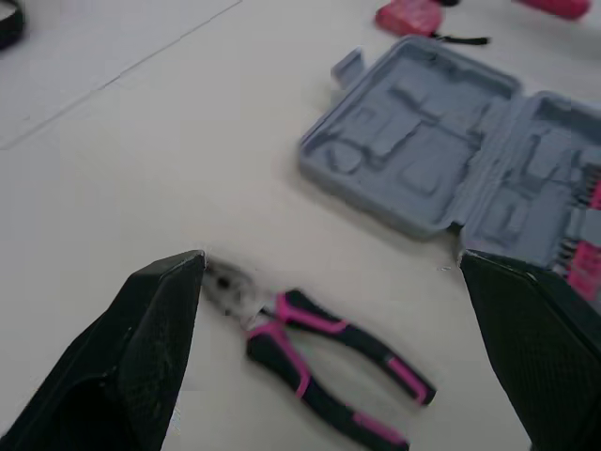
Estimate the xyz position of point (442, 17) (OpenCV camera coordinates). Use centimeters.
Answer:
(14.7, -21.7, 38.1)

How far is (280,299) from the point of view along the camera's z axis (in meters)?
0.204

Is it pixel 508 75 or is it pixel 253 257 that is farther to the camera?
pixel 508 75

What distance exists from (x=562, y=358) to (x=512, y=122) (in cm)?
28.2

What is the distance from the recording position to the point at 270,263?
0.758ft

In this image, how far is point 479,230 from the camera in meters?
0.243

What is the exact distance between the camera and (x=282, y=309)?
20.1 centimetres

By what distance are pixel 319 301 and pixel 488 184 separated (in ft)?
0.480

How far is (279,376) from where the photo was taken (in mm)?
188

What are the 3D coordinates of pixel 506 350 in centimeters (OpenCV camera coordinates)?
(4.5, 2.7, 8.0)

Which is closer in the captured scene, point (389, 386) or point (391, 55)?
point (389, 386)

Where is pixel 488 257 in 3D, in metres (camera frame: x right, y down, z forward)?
(0.046, 0.008, 0.090)

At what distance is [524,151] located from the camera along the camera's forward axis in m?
0.280

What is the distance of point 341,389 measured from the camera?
0.194 meters

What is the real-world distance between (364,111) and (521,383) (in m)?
0.258

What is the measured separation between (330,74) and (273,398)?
27.3 cm

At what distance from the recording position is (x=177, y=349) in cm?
7.9

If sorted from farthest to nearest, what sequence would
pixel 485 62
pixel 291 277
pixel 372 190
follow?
pixel 485 62 > pixel 372 190 > pixel 291 277

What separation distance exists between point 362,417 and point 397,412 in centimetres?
2.6

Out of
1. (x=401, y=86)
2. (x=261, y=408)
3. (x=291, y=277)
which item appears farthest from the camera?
(x=401, y=86)

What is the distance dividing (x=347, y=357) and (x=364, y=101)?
0.206 m

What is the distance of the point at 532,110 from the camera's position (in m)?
0.301

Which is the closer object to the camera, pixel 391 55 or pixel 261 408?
pixel 261 408
